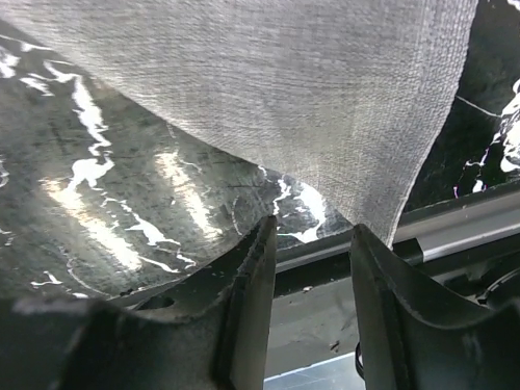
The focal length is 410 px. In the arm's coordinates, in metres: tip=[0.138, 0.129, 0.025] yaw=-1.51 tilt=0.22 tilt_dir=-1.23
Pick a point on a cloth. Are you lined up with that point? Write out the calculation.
Cloth: at (305, 48)
Going straight down, the gripper lands at: (301, 189)
Offset right in the image ≈ 0.004 m
Offset up in the image ≈ 0.062 m
Image right, in the arm's axes = (cos(yaw), sin(yaw)) = (cos(-1.51), sin(-1.51)) = (0.061, -0.998)
Image up, in the arm's axes = (-sin(yaw), cos(yaw)) = (0.998, 0.061)
Move = offset right * image right + offset up * image up = 0.004 * (0.061, -0.998) + 0.062 * (0.998, 0.061) = (0.062, 0.000) m
Goal = tip + move = (0.138, 0.129) + (0.062, 0.000) = (0.200, 0.129) m
Length of the move = sqrt(0.062^2 + 0.000^2) = 0.062 m
Lined up (within 0.02 m)? 0.062 >= 0.02, so no
